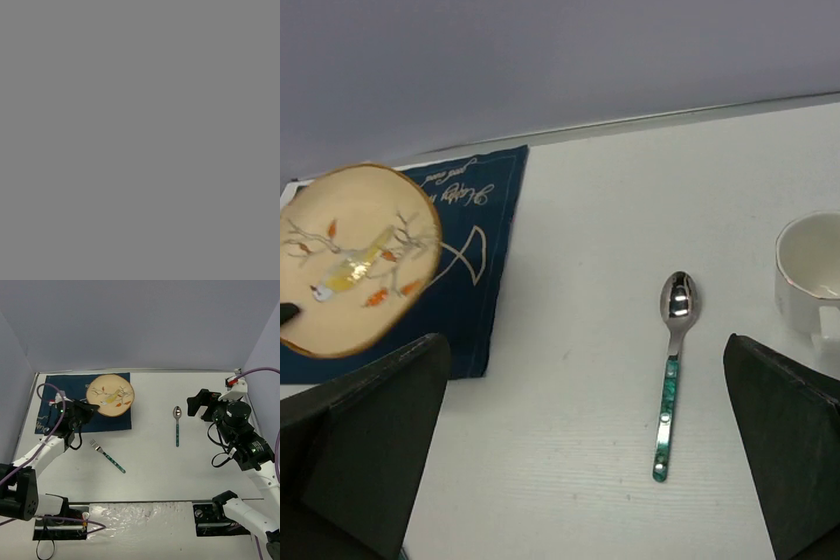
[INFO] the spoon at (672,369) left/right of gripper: right
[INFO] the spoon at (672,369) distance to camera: 0.463 m
